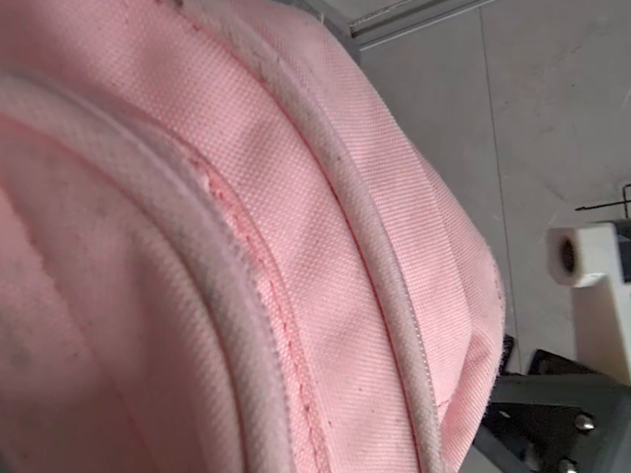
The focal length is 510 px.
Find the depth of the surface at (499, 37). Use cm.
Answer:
Depth: 82.0 centimetres.
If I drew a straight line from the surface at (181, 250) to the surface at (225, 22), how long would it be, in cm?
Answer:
Around 4.4 centimetres.
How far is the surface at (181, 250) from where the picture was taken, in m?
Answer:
0.073 metres, roughly.
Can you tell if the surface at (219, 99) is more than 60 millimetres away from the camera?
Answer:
Yes.
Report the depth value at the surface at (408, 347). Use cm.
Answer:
That's 11.1 centimetres.
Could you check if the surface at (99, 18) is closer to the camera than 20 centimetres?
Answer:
Yes.
